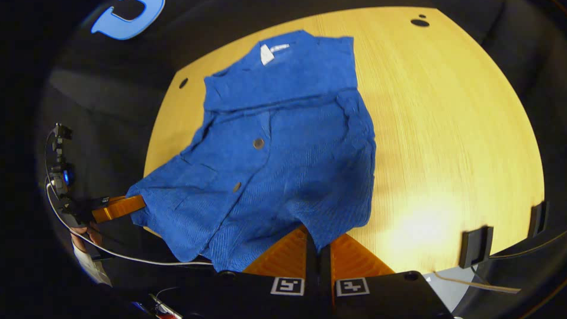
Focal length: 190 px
(1) How far is the spot at (333, 129) from me, looking through this camera?
Solution: roughly 31.2 cm
(2) What's the depth of the spot at (179, 66) in this frame?
Solution: roughly 70.5 cm
(3) Which is nearer to the camera, would you say: the spot at (441, 169) or the spot at (279, 145)?
Solution: the spot at (441, 169)
